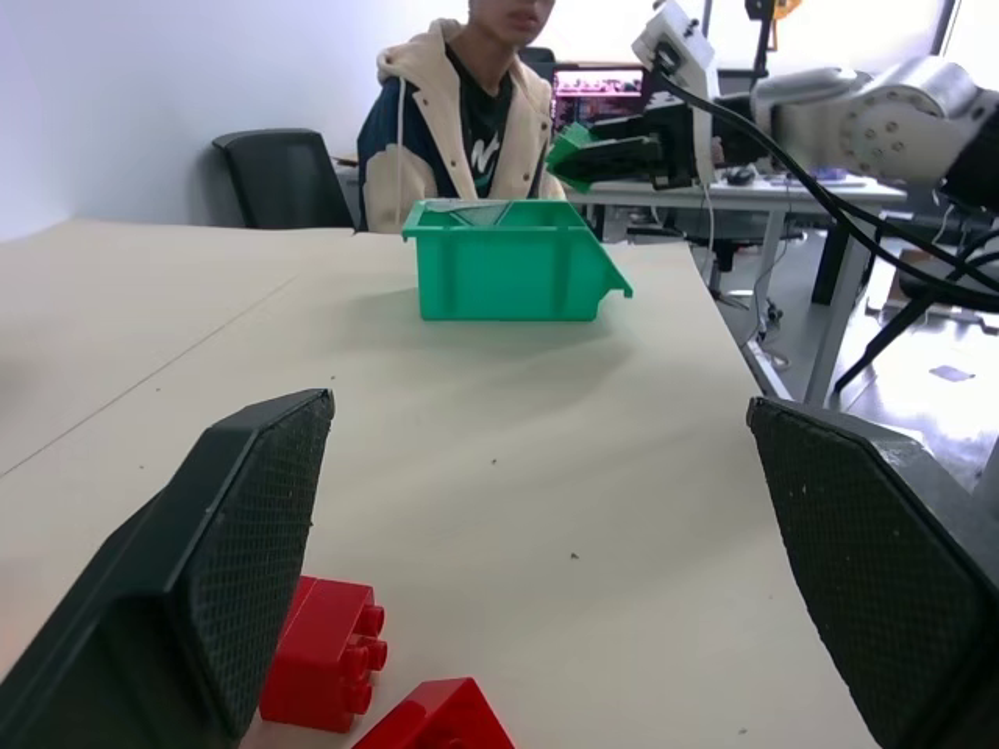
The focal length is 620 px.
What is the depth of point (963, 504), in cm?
6.5
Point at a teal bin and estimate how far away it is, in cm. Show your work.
Pixel: (494, 258)
Edge pixels: (417, 260), (609, 260)
Size in pixels = 609 − 417 = 192 px
Actual size ≈ 14.6 cm
Distance from the camera = focal length × actual size / size in pixels = 620 × 14.6 / 192 = 47.1 cm
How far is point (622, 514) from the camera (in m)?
0.284
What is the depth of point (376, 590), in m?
0.237
